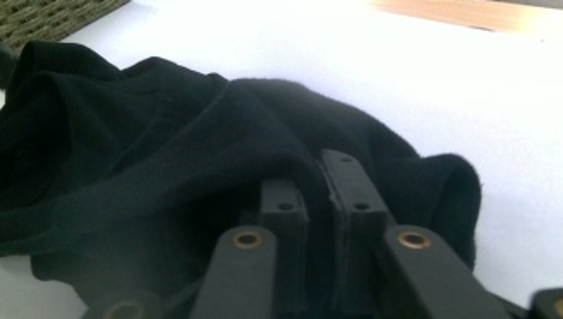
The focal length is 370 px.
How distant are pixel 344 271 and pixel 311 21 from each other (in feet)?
0.994

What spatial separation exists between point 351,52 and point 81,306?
25.2 centimetres

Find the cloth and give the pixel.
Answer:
(150, 150)

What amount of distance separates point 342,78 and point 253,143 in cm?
18.4

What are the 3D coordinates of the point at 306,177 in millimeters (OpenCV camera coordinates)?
(6, 5, 96)

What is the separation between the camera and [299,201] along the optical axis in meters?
0.084

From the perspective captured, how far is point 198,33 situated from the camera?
0.347m

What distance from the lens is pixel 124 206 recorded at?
0.379 feet

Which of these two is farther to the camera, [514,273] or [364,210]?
[514,273]

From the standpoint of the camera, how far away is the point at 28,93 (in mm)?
198

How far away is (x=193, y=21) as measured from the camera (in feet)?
1.202

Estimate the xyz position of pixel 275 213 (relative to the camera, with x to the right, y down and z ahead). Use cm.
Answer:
(-0.1, 1.1, 7.9)

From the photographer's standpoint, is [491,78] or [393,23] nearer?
[491,78]

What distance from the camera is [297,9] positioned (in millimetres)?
362

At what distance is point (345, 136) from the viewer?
121 mm

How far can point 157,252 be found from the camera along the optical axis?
12.5 centimetres

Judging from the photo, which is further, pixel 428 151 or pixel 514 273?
pixel 428 151

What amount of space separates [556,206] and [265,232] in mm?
184
